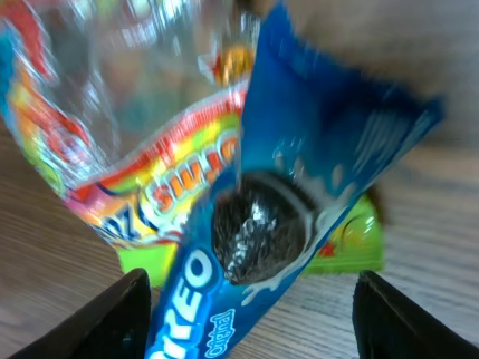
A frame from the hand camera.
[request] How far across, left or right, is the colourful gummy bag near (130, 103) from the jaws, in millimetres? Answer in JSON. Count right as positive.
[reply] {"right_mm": -44}
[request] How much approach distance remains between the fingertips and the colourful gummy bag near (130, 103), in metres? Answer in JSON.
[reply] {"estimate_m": 0.056}
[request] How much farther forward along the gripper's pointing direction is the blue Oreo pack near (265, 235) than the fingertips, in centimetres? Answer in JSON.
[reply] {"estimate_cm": 2.1}
